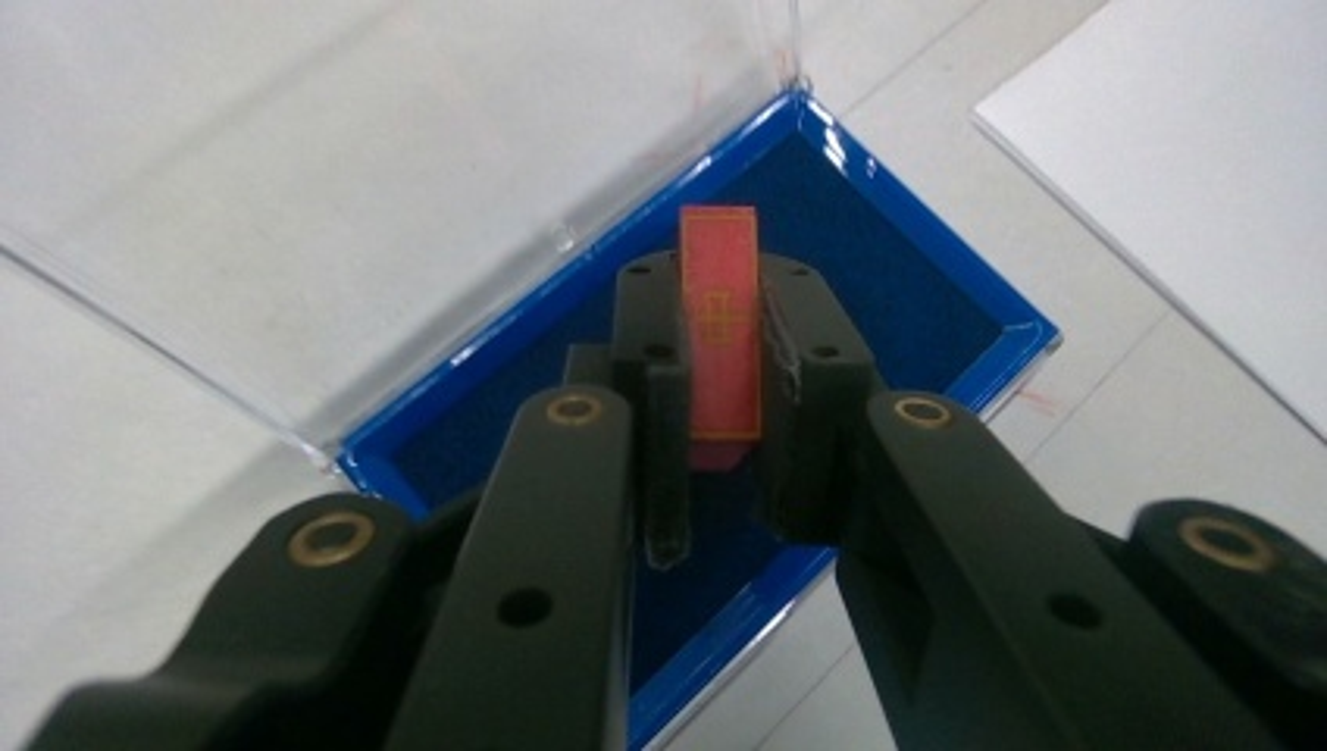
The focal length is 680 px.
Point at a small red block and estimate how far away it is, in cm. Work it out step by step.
Location: (721, 333)
Edges: (717, 207), (724, 466)
Span in pixels = sqrt((724 - 717)^2 + (466 - 207)^2) = 259 px
True span: about 4.1 cm
Distance from the camera = focal length * true span / span in pixels = 680 * 4.1 / 259 = 10.8 cm
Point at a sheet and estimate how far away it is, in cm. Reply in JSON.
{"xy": [1190, 189], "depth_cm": 17.3}
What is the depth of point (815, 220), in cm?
15.3
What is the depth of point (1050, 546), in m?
0.060
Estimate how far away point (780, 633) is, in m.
0.143
